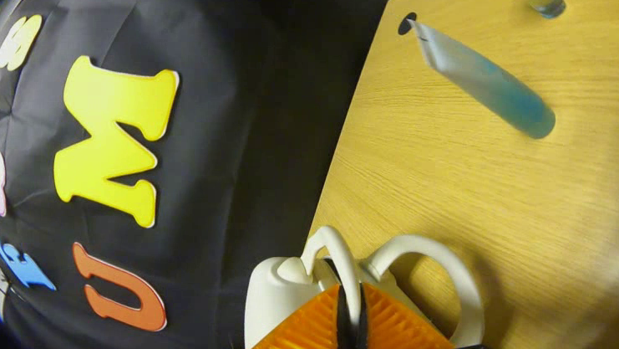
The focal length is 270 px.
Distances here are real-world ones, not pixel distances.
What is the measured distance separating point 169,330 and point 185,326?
0.225ft

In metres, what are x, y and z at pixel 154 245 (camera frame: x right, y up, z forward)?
(-0.348, -0.174, 0.495)

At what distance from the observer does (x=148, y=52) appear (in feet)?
1.302

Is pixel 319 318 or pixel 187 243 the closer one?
pixel 319 318

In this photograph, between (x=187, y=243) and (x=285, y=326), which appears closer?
(x=285, y=326)

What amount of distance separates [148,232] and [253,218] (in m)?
0.249

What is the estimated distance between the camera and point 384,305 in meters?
0.110

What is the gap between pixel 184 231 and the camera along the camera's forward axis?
0.494m

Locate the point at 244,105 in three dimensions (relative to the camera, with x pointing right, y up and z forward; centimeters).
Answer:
(-12.1, 14.0, 45.5)

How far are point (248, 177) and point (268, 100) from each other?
0.164 meters

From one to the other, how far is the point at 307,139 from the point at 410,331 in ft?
1.427

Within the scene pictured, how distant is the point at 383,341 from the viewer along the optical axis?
81 mm

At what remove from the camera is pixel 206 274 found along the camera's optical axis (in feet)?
1.714

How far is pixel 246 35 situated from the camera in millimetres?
423

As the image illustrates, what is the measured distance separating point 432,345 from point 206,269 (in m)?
0.549

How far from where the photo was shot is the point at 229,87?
44.3 centimetres

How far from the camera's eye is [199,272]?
520mm

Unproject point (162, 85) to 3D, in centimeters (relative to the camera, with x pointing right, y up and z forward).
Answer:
(-28.6, 18.4, 42.1)

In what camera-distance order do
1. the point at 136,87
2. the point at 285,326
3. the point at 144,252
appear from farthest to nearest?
1. the point at 144,252
2. the point at 136,87
3. the point at 285,326

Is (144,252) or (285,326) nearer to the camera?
(285,326)

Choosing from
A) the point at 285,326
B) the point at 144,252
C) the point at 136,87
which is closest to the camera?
the point at 285,326

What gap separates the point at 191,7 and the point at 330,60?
12.49 inches

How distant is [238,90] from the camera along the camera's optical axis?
17.59 inches
